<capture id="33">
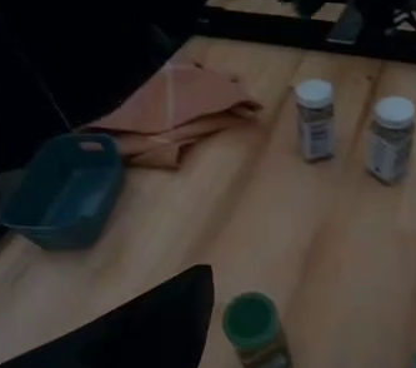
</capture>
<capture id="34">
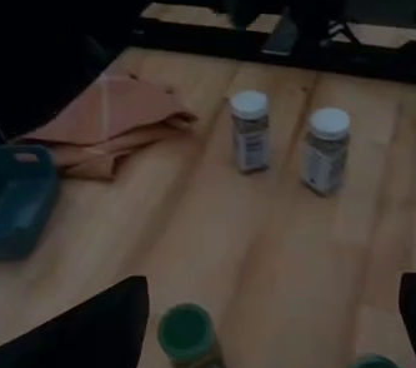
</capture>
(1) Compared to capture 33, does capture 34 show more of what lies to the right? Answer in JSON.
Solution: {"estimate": "yes"}
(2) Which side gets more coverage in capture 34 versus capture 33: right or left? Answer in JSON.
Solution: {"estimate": "right"}
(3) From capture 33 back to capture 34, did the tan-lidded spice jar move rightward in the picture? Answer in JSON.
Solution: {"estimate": "no"}
